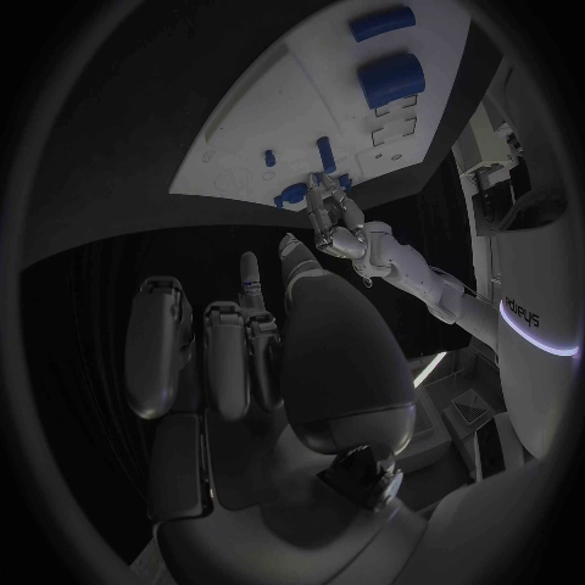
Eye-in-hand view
[request] What's the depth to the spot at column 416, row 187? Tell me briefly.
[reply] About 47 cm from the camera.
[request] What's farther from the viewpoint: the spot at column 217, row 215 or the spot at column 308, row 170? Tell me briefly.
[reply] the spot at column 217, row 215
[request] Find the distance between the spot at column 215, row 156 and the camera. Tell me briefly.
[reply] Close to 17 cm.
[request] Which is closer: the spot at column 301, row 162, the spot at column 185, row 215? Answer in a sentence.
[reply] The spot at column 301, row 162 is closer to the camera.
[request] What is the depth value of the spot at column 278, row 201? Answer in a sentence.
[reply] I'd say 35 cm.
